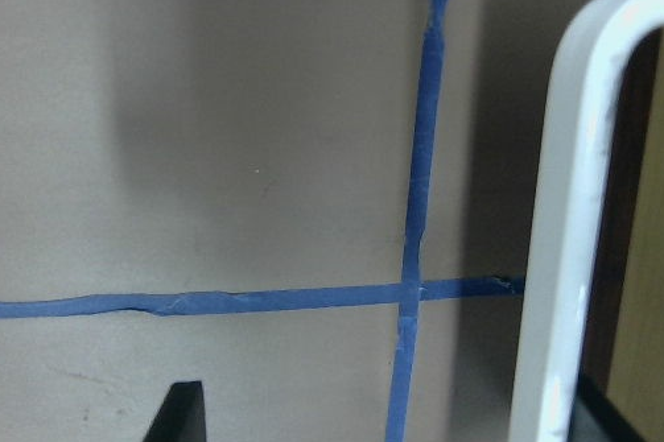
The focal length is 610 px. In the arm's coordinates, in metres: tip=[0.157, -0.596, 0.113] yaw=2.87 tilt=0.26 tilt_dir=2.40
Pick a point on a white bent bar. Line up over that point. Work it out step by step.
White bent bar: pixel (560, 255)
Going straight down, the gripper lands at: (291, 246)
Gap right in the picture ≈ 0.046 m
Gap up in the picture ≈ 0.037 m
Picture right, in the arm's axes = (cos(yaw), sin(yaw)) = (cos(2.87), sin(2.87)) = (-0.963, 0.268)
Picture up, in the arm's axes = (-sin(yaw), cos(yaw)) = (-0.268, -0.963)
Move = gap right * picture right + gap up * picture up = 0.046 * (-0.963, 0.268) + 0.037 * (-0.268, -0.963) = (-0.054, -0.023) m
New position = tip + move = (0.157, -0.596) + (-0.054, -0.023) = (0.103, -0.619) m
Length of the move = sqrt((-0.054)^2 + (-0.023)^2) = 0.059 m
Lined up already (within 0.02 m)? 0.059 >= 0.02, so no
